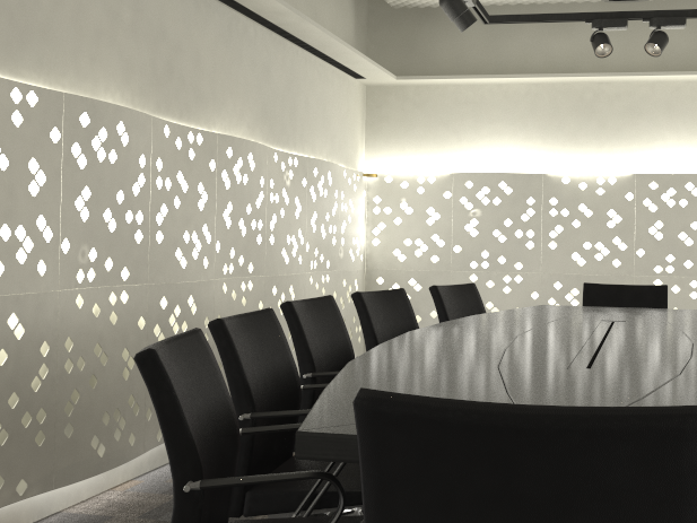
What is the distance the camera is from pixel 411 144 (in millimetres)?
6834

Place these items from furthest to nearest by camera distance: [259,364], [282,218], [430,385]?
[282,218]
[259,364]
[430,385]

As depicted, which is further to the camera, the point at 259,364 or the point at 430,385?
the point at 259,364

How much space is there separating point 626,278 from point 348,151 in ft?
6.49

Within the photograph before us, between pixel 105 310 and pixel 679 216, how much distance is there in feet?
12.7

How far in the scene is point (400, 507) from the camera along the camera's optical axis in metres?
1.24

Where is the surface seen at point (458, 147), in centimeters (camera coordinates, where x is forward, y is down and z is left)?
(674, -77, -74)

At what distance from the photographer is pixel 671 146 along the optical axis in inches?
249

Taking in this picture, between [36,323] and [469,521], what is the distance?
7.69 feet

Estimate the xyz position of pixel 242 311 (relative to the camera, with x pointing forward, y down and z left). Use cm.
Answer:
(486, 24, 50)

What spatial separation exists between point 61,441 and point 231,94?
6.48ft

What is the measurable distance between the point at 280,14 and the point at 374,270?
2376 mm

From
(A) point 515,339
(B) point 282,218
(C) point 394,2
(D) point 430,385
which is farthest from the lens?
(C) point 394,2

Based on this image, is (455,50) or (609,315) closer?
(609,315)

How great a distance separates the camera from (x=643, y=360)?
2.42 m

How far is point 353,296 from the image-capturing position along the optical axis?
3.65m

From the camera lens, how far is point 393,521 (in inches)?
49.2

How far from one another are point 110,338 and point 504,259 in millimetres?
3508

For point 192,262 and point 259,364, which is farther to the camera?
point 192,262

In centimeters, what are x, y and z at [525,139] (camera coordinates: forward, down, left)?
(660, -81, -118)

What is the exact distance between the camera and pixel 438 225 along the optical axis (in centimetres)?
664

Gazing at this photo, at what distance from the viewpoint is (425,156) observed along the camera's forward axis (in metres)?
6.81

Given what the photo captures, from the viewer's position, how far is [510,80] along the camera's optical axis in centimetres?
650
